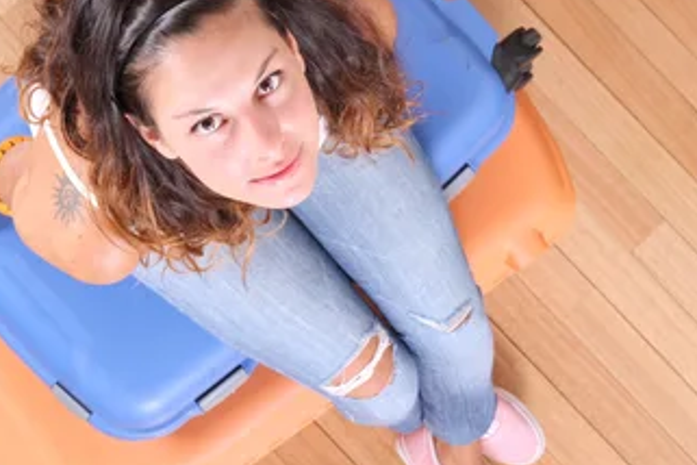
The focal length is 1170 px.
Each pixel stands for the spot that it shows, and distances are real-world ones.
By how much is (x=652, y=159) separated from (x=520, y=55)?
1.36 ft

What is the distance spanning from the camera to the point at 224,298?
44.3 inches

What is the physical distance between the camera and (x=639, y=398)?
158 centimetres

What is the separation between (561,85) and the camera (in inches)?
63.1

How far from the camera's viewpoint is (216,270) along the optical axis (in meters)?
1.10

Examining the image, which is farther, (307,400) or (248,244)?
(307,400)

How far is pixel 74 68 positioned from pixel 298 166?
0.62ft

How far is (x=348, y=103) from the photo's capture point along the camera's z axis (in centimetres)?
99

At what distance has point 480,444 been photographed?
151 cm

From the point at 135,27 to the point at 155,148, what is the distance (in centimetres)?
12

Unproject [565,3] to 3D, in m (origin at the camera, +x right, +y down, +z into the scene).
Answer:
(0.30, -0.32, 1.61)

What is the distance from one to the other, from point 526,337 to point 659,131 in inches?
13.2

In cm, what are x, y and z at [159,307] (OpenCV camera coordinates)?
(-21, 8, 129)

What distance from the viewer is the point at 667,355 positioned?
1.58 m

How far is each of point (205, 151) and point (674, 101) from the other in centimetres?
92

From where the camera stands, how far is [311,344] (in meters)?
1.16

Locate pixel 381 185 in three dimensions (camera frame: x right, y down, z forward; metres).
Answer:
(0.03, -0.04, 1.12)

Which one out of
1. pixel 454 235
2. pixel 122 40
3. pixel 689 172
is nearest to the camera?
pixel 122 40

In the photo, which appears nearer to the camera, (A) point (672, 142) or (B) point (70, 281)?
(B) point (70, 281)

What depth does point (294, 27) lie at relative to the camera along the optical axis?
915 millimetres

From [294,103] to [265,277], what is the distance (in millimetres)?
275

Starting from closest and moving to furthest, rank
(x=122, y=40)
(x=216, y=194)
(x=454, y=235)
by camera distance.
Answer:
(x=122, y=40) < (x=216, y=194) < (x=454, y=235)

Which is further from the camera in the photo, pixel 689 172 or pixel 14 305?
pixel 689 172
